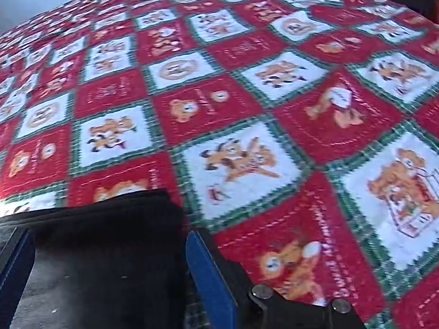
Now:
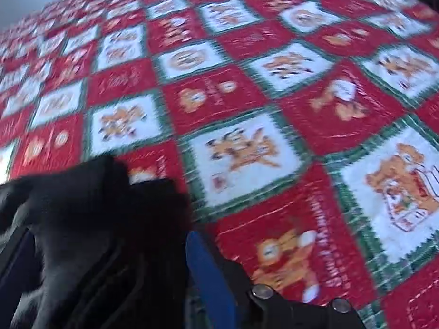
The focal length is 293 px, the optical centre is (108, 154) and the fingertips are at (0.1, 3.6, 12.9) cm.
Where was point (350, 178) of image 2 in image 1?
[351, 186]
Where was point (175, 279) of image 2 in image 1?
[174, 295]
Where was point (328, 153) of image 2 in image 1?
[327, 161]
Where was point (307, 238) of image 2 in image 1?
[312, 250]
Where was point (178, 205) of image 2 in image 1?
[173, 219]
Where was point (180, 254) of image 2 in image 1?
[179, 264]
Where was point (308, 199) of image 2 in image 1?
[310, 209]
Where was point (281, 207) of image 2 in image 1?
[282, 218]
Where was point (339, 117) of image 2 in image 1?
[336, 124]
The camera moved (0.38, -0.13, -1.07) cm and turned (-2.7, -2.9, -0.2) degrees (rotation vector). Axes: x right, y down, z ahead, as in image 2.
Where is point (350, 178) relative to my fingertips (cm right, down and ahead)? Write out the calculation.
Same point in image 1: (351, 186)
Lens distortion: too large to triangulate
Estimated depth ≈ 13.2 cm
Right of the camera ≈ 14.7 cm
Down from the camera ≈ 1.5 cm
Offset = (right, down, depth) − fingertips = (14.7, 1.5, 13.2) − (0.1, 3.6, 12.9) = (14.6, -2.1, 0.3) cm
Between the fingers? no
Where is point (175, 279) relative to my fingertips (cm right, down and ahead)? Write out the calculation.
Same point in image 1: (174, 295)
Lens distortion: significant, but it mostly cancels in the depth
With the camera's turn undone = (174, 295) rotated by (2.7, 2.9, 0.2) degrees = (188, 280)
Parallax in x = 188 − 175 = 13 px
Pixels from centre = 188 − 108 = 80 px
Depth = (focal length × move right − pixels from centre × move ahead) / parallax = (293 × 0.38 − 80 × (-1.07)) / 13 = (111.34 − (-85.6)) / 13 = 196.94 / 13 = 15.1 cm
Right of the camera ≈ 3.8 cm
Down from the camera ≈ 7.1 cm
Offset = (right, down, depth) − fingertips = (3.8, 7.1, 15.1) − (0.1, 3.6, 12.9) = (3.7, 3.5, 2.2) cm
Between the fingers? no
